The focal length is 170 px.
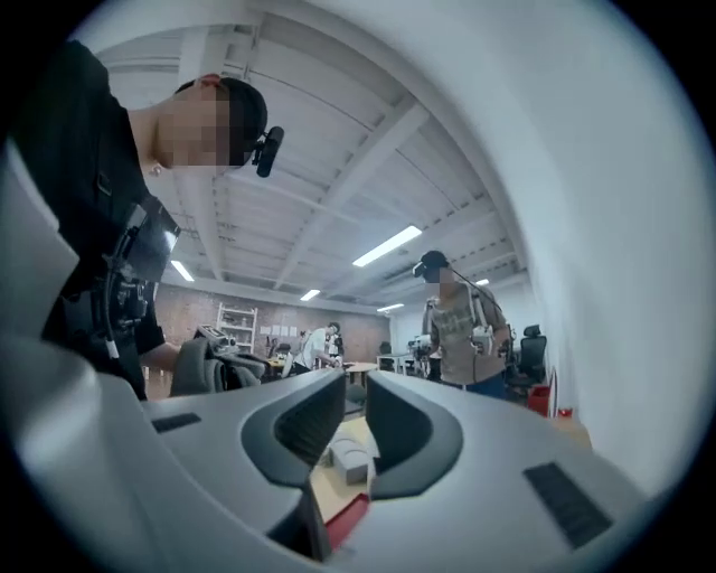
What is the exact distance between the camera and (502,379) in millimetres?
724

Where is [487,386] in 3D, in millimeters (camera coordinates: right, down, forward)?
(750, 589, 745)

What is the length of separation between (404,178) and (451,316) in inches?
68.78

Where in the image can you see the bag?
(213, 364)

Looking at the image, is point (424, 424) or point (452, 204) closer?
point (424, 424)

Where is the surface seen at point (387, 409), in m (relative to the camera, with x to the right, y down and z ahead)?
(0.018, 0.073, 0.086)

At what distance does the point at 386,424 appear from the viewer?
0.085m

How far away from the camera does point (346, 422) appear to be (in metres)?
0.786

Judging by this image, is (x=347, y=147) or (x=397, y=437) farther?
(x=347, y=147)

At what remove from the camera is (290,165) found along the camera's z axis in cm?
158.4

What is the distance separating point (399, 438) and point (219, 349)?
39.6 cm

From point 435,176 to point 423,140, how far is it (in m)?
0.514

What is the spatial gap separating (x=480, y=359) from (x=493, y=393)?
0.243 meters

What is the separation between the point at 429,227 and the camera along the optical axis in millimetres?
2640

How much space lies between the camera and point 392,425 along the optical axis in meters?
0.080

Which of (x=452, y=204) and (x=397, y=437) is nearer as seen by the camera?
(x=397, y=437)

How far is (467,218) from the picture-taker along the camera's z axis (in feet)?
7.023

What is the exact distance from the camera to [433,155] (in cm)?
149.5
